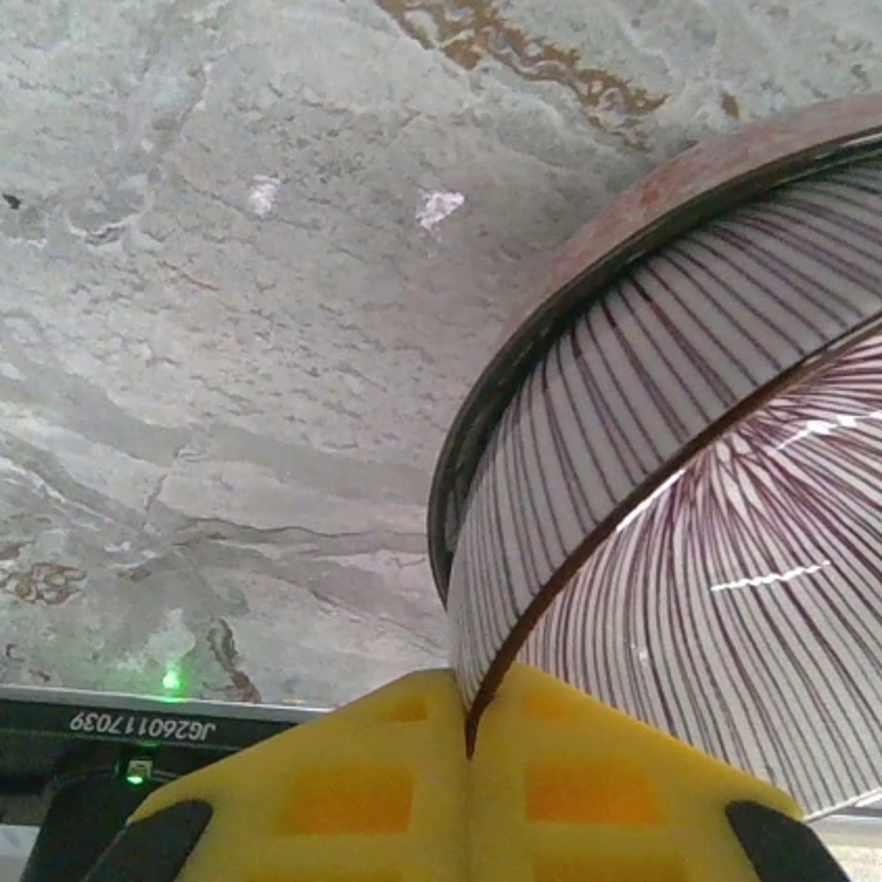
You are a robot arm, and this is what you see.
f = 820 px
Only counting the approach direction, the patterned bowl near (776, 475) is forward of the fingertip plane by 5.4 centimeters.
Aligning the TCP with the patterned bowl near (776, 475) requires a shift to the right.
